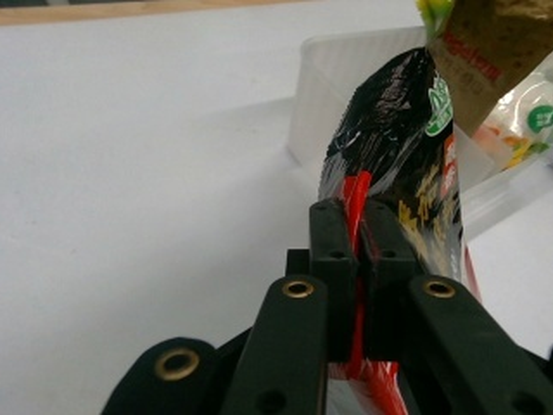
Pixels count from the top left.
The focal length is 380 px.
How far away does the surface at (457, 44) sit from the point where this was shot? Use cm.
27.0
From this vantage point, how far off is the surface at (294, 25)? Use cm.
45.0
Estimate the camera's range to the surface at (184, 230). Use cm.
26.2
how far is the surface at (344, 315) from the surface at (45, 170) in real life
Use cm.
25.9
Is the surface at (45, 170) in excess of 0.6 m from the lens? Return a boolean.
false
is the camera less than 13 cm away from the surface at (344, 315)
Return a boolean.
true
